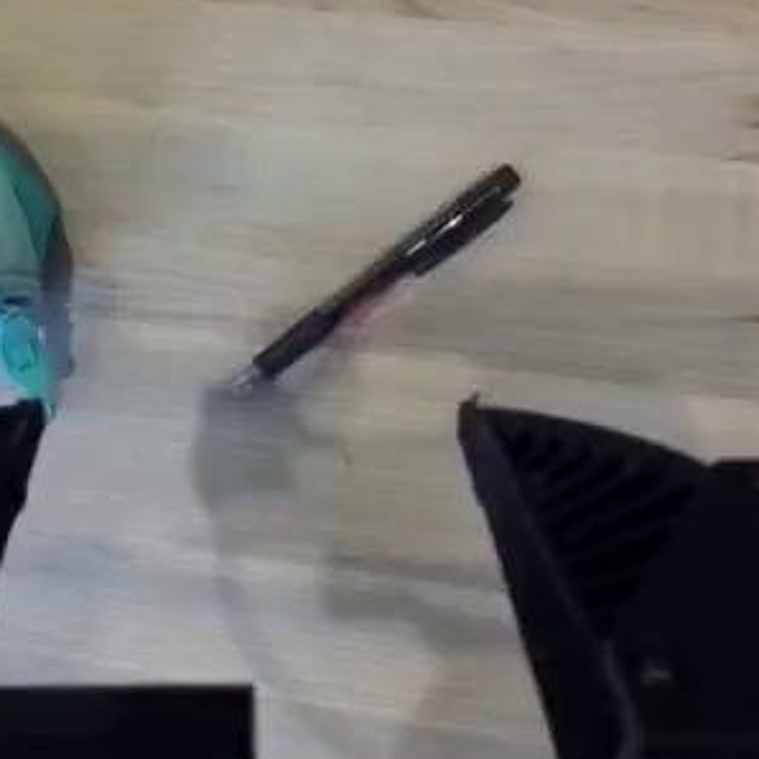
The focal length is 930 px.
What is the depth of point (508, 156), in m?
0.373
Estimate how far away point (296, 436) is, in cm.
38.2
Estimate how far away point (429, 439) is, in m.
0.375
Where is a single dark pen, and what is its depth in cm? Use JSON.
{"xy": [388, 273], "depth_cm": 37.1}
